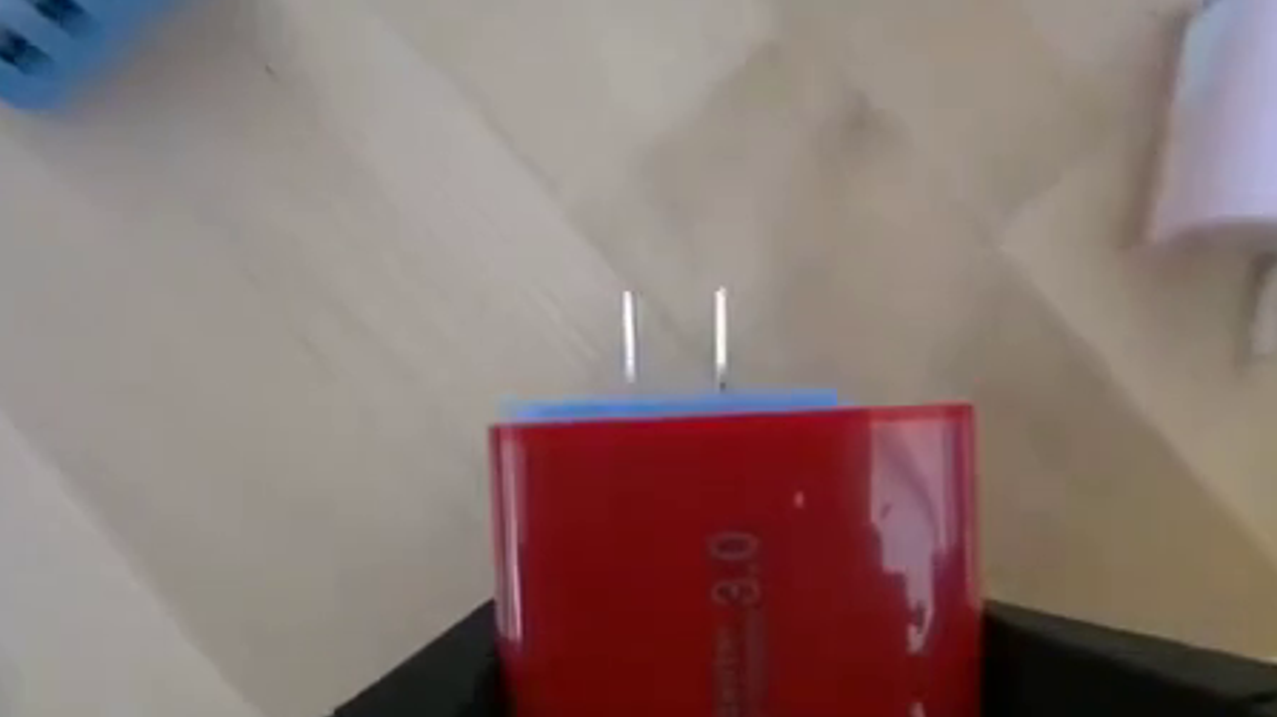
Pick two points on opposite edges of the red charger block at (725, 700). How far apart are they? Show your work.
Actual size ~ 4.3 cm
Opposite edges: (508, 707), (977, 694)
Size in the image = sqrt((977 - 508)**2 + (707 - 694)**2) = 469 px
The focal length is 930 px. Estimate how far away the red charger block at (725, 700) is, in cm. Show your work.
Depth = focal length * actual size / size in the image = 930 * 4.3 / 469 = 8.5 cm
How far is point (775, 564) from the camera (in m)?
0.083
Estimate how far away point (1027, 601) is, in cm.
14.8
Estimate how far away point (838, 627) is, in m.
0.083
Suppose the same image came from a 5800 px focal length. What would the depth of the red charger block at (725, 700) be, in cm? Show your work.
Depth = focal length * actual size / size in the image = 5800 * 4.3 / 469 = 53.2 cm
